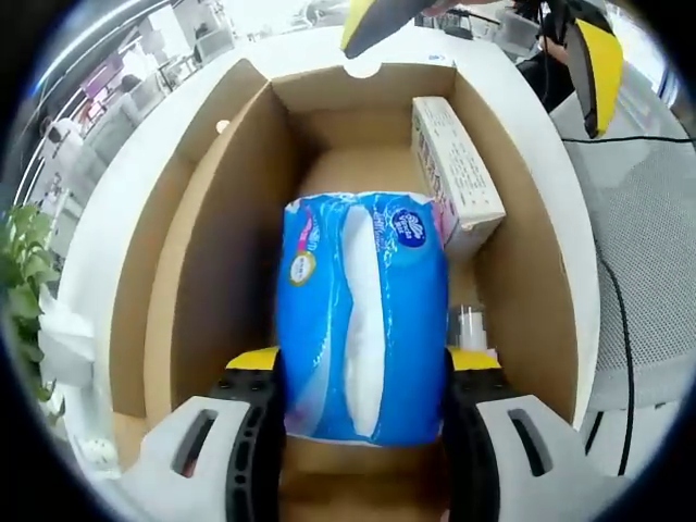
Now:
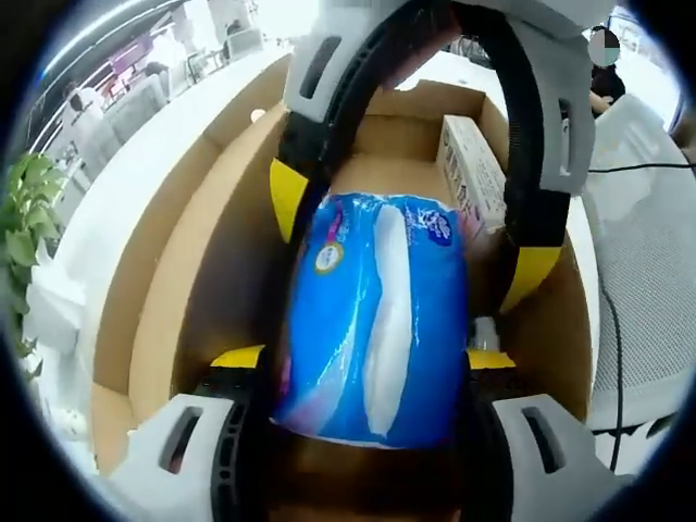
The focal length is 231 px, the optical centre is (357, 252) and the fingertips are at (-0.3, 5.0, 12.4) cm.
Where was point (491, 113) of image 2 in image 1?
[464, 91]
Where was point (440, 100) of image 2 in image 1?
[407, 82]
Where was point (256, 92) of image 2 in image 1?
[218, 102]
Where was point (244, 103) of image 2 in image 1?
[208, 115]
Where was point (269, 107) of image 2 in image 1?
[232, 116]
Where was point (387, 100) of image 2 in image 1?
[348, 91]
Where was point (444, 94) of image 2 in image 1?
[410, 75]
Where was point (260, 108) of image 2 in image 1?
[224, 118]
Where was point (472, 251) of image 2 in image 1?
[451, 247]
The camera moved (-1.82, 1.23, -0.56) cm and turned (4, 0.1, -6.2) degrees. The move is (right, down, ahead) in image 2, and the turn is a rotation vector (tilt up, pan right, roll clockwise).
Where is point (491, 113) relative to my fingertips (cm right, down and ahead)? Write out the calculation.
Same point in image 1: (464, 91)
Lens distortion: too large to triangulate
Depth by eye ~ 14.2 cm
Right of the camera ~ 11.0 cm
Down from the camera ~ -11.5 cm
Offset = (right, down, depth) - fingertips = (11.0, -11.5, 14.2) - (-0.3, 5.0, 12.4) = (11.3, -16.5, 1.8) cm
Between the fingers? no
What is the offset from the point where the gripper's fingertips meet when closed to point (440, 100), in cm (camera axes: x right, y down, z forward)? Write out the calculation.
Same point in image 1: (407, 82)
Lens distortion: too large to triangulate
Depth by eye ~ 15.7 cm
Right of the camera ~ 7.1 cm
Down from the camera ~ -13.0 cm
Offset = (right, down, depth) - fingertips = (7.1, -13.0, 15.7) - (-0.3, 5.0, 12.4) = (7.4, -18.0, 3.3) cm
Between the fingers? no
